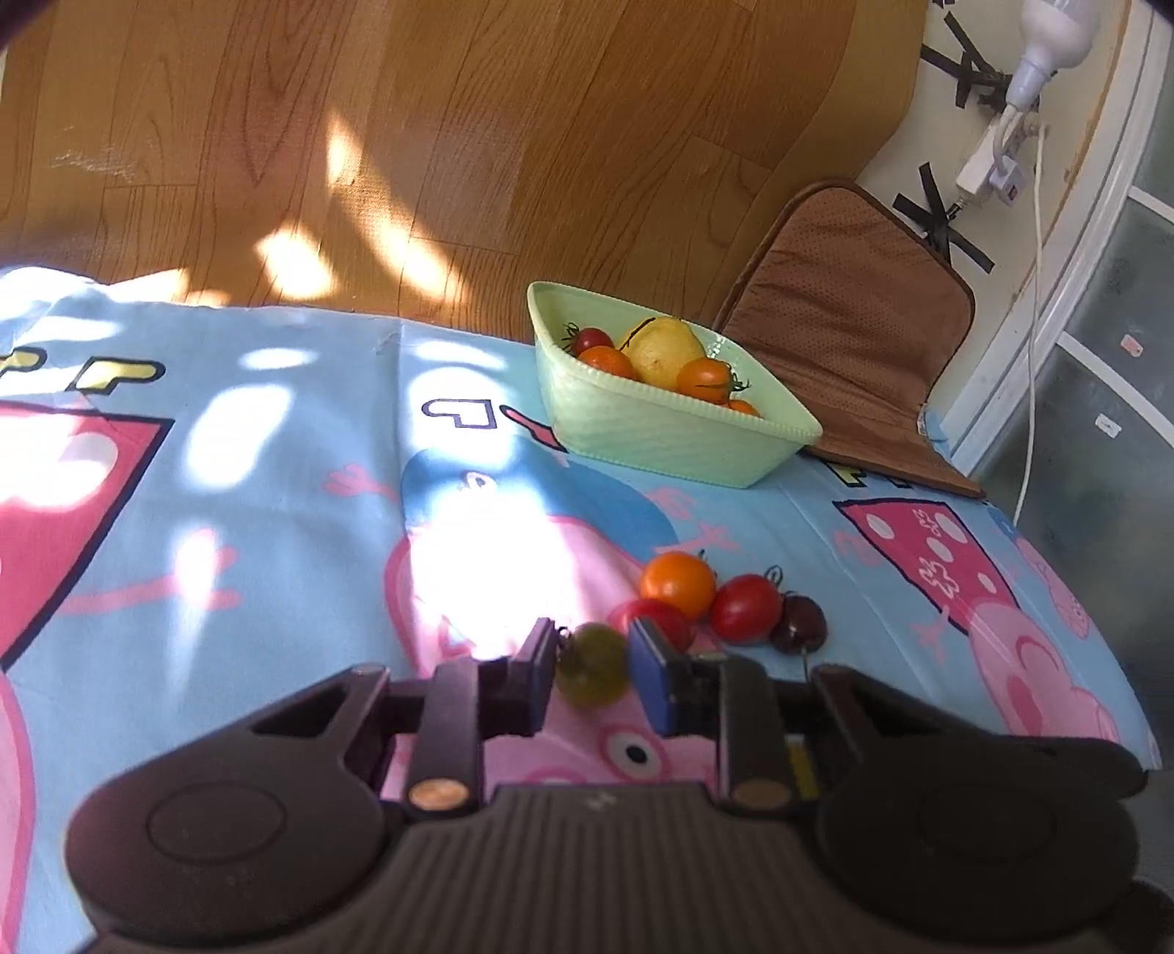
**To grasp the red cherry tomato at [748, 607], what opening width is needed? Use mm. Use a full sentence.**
The width of the red cherry tomato at [748, 607] is 30 mm.

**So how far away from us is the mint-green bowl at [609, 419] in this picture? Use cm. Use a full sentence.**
The range from the camera to the mint-green bowl at [609, 419] is 26.6 cm.

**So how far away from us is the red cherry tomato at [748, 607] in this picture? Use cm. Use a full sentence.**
The z-distance from the camera to the red cherry tomato at [748, 607] is 20.3 cm.

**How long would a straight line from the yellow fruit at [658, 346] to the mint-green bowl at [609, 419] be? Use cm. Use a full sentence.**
The straight-line distance between the yellow fruit at [658, 346] and the mint-green bowl at [609, 419] is 9.3 cm.

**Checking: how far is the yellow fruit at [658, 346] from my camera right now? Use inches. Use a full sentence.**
The camera sees the yellow fruit at [658, 346] at a depth of 13.1 in.

